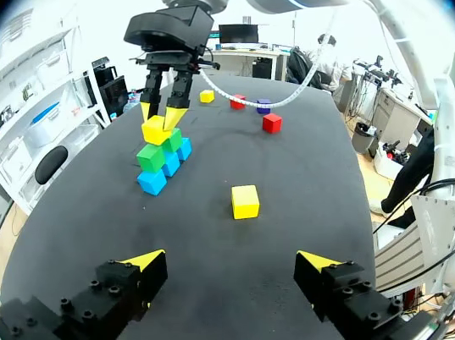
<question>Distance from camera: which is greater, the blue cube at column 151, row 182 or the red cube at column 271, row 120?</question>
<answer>The red cube</answer>
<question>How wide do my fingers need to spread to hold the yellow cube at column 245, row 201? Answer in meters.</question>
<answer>0.031 m</answer>
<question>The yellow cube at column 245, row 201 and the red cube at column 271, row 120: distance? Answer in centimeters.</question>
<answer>21.4 cm</answer>
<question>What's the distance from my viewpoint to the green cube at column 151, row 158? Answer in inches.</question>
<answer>9.0 in</answer>
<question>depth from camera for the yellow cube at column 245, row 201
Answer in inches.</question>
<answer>8.3 in</answer>
